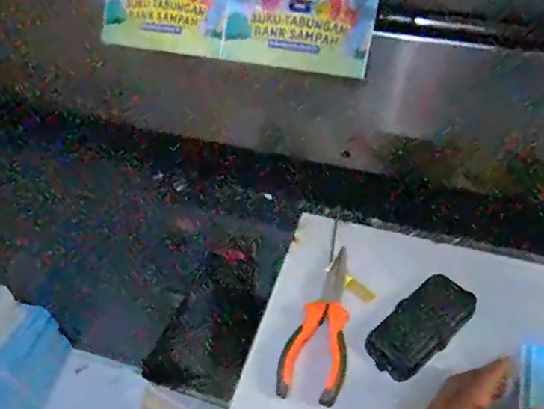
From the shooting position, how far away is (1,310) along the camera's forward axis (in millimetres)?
1069

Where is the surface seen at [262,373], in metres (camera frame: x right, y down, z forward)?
(-0.008, 0.150, 0.464)

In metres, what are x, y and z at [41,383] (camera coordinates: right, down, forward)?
(-0.496, 0.386, 1.113)

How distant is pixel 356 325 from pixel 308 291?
5.6 cm

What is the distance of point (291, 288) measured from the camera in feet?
1.671

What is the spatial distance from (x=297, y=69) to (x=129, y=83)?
0.226 meters

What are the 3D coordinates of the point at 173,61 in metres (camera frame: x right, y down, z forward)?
(-0.116, -0.167, 0.631)

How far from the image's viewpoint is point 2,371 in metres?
1.080

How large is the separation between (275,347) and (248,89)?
29.7cm

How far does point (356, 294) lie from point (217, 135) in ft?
0.923

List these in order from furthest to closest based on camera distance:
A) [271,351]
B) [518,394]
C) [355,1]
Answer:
[355,1] → [271,351] → [518,394]

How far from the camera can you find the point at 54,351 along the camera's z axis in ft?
3.702

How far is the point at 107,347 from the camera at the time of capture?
1.139 metres

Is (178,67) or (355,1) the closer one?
(355,1)

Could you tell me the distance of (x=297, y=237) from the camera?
0.562 metres

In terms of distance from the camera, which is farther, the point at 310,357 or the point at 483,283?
the point at 483,283

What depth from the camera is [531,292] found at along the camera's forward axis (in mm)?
561

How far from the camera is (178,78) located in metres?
0.643

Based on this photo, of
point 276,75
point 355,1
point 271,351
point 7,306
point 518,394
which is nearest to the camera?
point 518,394

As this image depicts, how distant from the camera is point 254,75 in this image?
0.605 meters

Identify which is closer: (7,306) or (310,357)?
(310,357)

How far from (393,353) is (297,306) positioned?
0.313 feet

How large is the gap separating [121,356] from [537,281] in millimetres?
887
